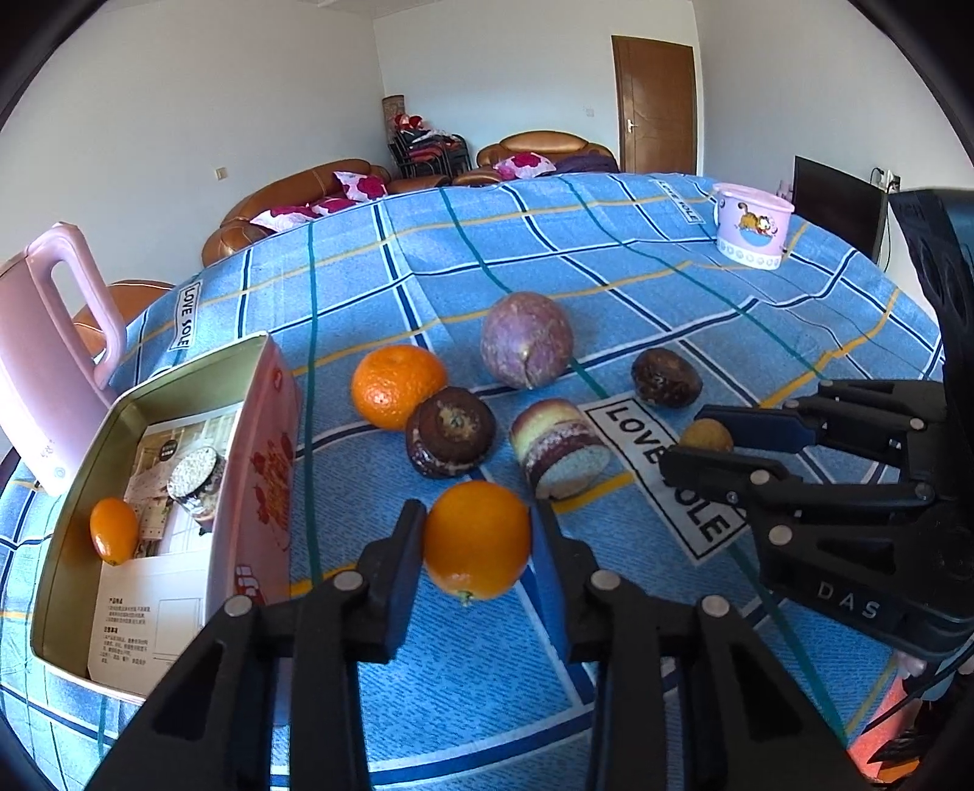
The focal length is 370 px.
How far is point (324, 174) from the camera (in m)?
2.38
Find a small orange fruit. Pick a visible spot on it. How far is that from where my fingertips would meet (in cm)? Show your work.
Where the fingertips would meet: at (475, 512), depth ~ 13.1 cm
Small orange fruit: at (394, 380), depth ~ 16.5 cm
Forward = object depth - fingertip depth = 16.5 - 13.1 = 3.4 cm
Right of the fingertips ~ -3.7 cm
Down from the fingertips ~ -5.1 cm
Straight-line distance = sqrt(forward**2 + right**2 + down**2) = sqrt(3.4**2 + (-3.7)**2 + (-5.1)**2) = 7.2 cm
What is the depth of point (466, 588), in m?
0.10
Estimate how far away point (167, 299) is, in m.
0.31
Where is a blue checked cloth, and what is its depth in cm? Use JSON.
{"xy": [478, 707], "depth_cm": 9.0}
